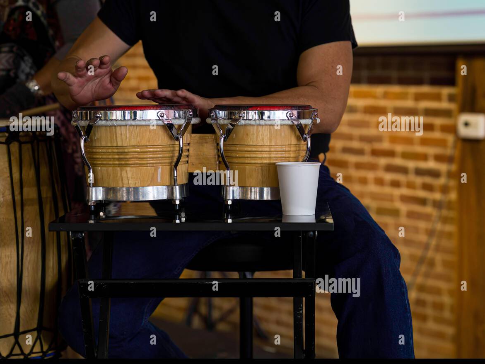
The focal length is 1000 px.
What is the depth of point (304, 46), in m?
2.168
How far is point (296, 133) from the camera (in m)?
1.815
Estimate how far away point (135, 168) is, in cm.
179.7
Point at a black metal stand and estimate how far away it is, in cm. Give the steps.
Position in the image: (203, 289)
Edges: (80, 294), (312, 296)
Size in pixels = sqrt((312 - 80)^2 + (296 - 294)^2) = 232 px
True size: about 42.8 cm
Depth = focal length * true size / size in pixels = 1000 * 42.8 / 232 = 184.5 cm
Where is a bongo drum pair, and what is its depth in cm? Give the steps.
Position in the image: (165, 147)
Edges: (83, 154), (309, 141)
Size in pixels = sqrt((309 - 83)^2 + (154 - 141)^2) = 226 px
True size: about 41.0 cm
Depth = focal length * true size / size in pixels = 1000 * 41.0 / 226 = 181.4 cm
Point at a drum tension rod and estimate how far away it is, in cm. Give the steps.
Position in the image: (176, 138)
Edges: (163, 112), (175, 199)
Size in pixels = sqrt((175 - 163)^2 + (199 - 112)^2) = 88 px
True size: about 16.0 cm
Depth = focal length * true size / size in pixels = 1000 * 16.0 / 88 = 181.8 cm
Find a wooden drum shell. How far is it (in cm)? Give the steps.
Position in the image: (135, 156)
Edges: (85, 154), (188, 156)
Size in pixels = sqrt((188 - 85)^2 + (156 - 154)^2) = 103 px
True size: about 18.5 cm
Depth = focal length * true size / size in pixels = 1000 * 18.5 / 103 = 179.6 cm
